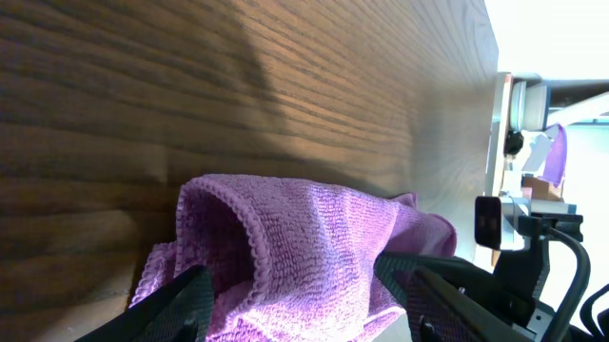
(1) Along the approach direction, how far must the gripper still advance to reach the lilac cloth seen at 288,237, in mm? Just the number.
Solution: 14
